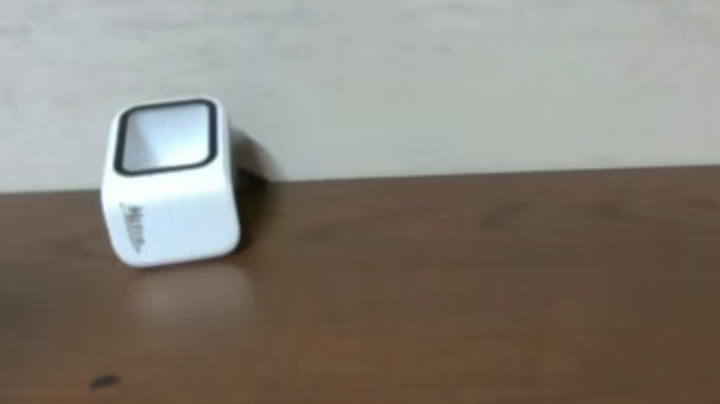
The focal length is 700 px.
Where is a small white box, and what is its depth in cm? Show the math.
Location: (167, 176)
Endpoints: (102, 189), (231, 174)
Apparent span = sqrt((231 - 102)**2 + (189 - 174)**2) = 130 px
Real span ~ 8.5 cm
Distance from the camera = focal length * real span / apparent span = 700 * 8.5 / 130 = 45.8 cm
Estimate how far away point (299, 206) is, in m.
0.57
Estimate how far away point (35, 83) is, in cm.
57.6
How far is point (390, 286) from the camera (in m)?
0.46
